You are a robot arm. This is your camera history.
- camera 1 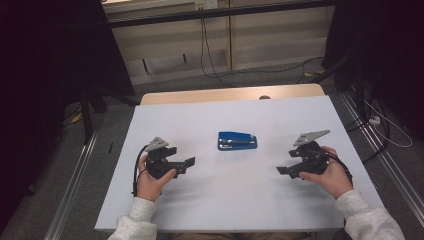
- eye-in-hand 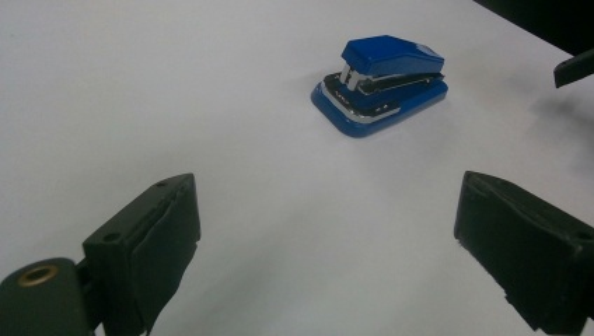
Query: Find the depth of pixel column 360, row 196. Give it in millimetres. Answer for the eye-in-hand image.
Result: 191 mm
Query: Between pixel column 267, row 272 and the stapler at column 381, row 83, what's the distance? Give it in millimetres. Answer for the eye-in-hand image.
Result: 161 mm
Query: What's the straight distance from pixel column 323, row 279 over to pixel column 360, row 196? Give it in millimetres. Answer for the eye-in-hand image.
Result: 60 mm
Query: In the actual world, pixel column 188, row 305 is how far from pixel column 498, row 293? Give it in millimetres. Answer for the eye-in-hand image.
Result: 166 mm
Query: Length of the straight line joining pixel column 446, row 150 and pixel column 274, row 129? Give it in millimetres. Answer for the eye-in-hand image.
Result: 138 mm
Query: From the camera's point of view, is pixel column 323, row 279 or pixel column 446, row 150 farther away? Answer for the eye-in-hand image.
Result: pixel column 446, row 150
